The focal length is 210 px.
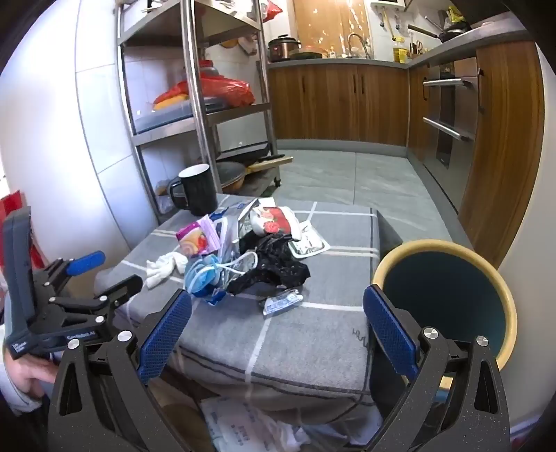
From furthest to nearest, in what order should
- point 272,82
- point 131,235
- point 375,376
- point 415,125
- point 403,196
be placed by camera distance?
point 272,82
point 415,125
point 403,196
point 131,235
point 375,376

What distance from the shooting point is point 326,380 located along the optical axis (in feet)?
0.608

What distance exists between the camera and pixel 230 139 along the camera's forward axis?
1.216m

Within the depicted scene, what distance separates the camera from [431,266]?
0.980 ft

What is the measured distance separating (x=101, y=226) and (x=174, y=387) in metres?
0.554

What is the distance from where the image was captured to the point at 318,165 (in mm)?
1374

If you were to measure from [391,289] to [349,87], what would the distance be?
157.1 centimetres

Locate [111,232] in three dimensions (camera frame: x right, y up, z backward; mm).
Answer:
(-588, -8, -581)

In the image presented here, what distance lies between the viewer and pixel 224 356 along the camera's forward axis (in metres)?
0.222

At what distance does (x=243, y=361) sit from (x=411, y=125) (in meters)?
1.680

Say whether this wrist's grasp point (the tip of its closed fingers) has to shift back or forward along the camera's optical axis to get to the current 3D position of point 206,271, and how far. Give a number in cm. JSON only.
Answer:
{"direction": "forward", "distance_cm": 11.5}

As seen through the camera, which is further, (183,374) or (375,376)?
(183,374)

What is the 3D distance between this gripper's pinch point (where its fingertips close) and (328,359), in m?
0.147

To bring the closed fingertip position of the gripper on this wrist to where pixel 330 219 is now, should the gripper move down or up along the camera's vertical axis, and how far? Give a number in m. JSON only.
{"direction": "up", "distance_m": 0.058}

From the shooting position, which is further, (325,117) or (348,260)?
(325,117)

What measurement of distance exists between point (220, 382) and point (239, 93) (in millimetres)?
741

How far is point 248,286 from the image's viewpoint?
0.293 meters

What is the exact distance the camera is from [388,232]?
0.464 meters

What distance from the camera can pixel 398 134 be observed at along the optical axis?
136.5cm

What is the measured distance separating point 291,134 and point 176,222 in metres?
1.474

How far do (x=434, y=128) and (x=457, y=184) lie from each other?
403mm

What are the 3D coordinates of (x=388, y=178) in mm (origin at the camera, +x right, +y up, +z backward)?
(656, 305, -1136)

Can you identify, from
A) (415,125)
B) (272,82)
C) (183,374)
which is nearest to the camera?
(183,374)

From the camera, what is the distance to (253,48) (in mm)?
1197

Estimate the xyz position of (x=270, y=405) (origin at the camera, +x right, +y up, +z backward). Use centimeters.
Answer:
(-1.1, -22.4, -20.5)

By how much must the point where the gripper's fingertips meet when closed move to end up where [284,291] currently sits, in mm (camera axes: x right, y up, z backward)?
(7, -48, -159)
